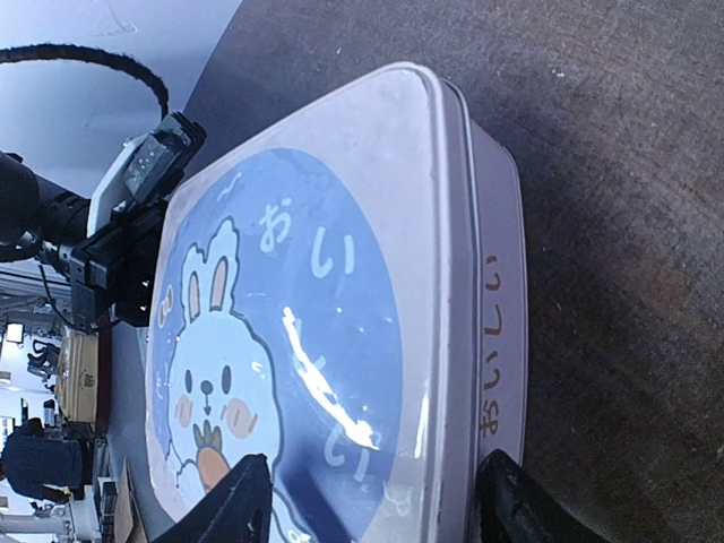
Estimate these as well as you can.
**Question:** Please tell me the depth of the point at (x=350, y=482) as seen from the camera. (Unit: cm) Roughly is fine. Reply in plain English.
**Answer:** The image puts the point at (x=350, y=482) at a depth of 8cm.

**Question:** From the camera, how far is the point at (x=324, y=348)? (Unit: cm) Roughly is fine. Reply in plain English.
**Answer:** The camera sees the point at (x=324, y=348) at a depth of 9cm.

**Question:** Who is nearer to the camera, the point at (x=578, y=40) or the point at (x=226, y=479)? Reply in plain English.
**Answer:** Of the point at (x=578, y=40) and the point at (x=226, y=479), the shallower in depth is the point at (x=226, y=479).

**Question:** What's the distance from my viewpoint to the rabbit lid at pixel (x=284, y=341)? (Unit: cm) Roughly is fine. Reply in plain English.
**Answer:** The rabbit lid at pixel (x=284, y=341) has a depth from the camera of 10cm.

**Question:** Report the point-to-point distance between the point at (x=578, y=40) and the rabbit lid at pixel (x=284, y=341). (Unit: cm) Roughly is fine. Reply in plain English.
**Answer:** The distance from the point at (x=578, y=40) to the rabbit lid at pixel (x=284, y=341) is 15cm.

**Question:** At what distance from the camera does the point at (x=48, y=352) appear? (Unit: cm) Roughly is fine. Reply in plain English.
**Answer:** From the look of it, the point at (x=48, y=352) is 221cm from the camera.

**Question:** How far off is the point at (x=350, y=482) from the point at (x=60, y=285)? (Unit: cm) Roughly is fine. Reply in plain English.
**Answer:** The estimated distance from the point at (x=350, y=482) to the point at (x=60, y=285) is 77cm.

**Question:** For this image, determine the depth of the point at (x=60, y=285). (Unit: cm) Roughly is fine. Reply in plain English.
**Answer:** The range from the camera to the point at (x=60, y=285) is 58cm.

